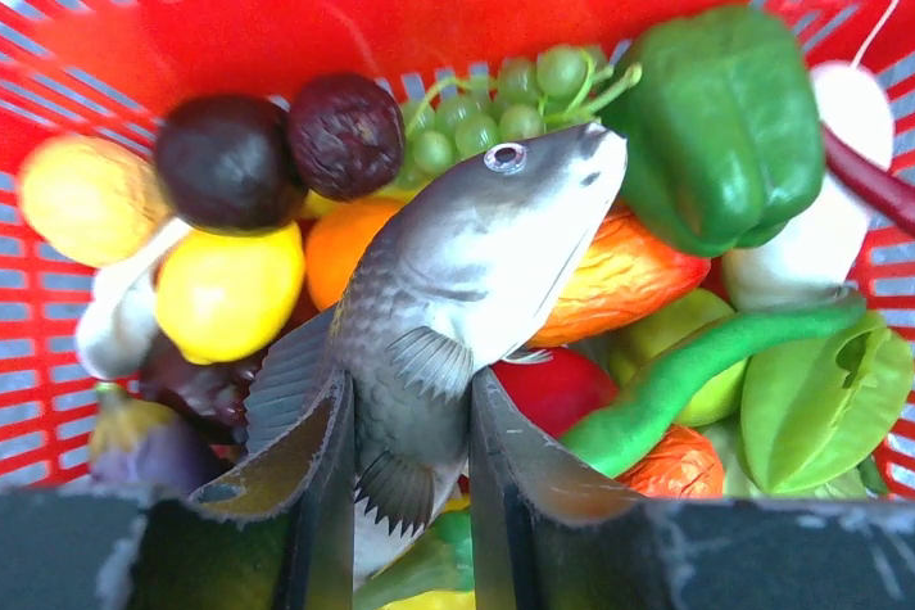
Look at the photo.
To pass between the grey toy fish and the green pepper at 715,118 without going around either, which side of the green pepper at 715,118 should the fingers skim past, left or right? Answer: left
Which side of the image, right or left, is nearer to the green pepper at 715,118? Answer: right
If you spun the picture half a turn, which of the grey toy fish or the green pepper at 715,118 would sit higher in the frame? Answer: the grey toy fish
To stretch a string straight from the camera to one object, which needs the shorter string, the green pepper at 715,118 or the grey toy fish? Answer: the grey toy fish
Would a student be correct in claiming the camera is closer to the grey toy fish than to the green pepper at 715,118? Answer: yes
